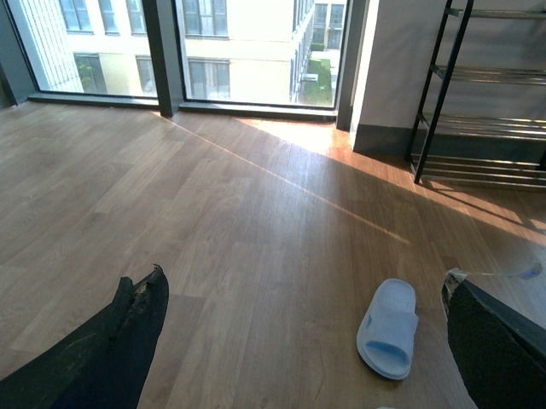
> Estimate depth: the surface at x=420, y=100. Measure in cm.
roughly 123.1 cm
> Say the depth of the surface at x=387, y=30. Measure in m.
roughly 1.125 m
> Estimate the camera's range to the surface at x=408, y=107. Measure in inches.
roughly 49.4 in
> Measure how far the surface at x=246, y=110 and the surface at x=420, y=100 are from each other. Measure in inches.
roughly 30.9 in
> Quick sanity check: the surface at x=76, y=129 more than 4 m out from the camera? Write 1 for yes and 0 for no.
0
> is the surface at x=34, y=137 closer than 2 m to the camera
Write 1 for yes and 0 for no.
1
